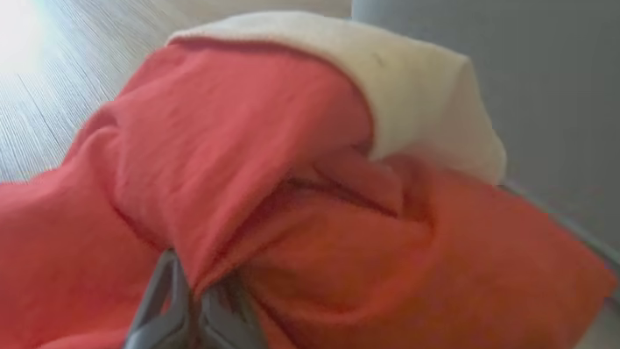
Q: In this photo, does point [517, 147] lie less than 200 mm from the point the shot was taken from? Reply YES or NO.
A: NO
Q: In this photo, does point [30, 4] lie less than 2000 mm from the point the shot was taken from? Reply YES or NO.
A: YES
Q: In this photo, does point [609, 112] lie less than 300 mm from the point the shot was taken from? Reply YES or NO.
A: NO
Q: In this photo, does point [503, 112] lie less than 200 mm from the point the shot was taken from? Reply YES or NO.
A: NO
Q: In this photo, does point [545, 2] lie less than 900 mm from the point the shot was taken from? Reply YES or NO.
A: YES
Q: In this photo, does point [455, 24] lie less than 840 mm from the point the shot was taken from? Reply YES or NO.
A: YES
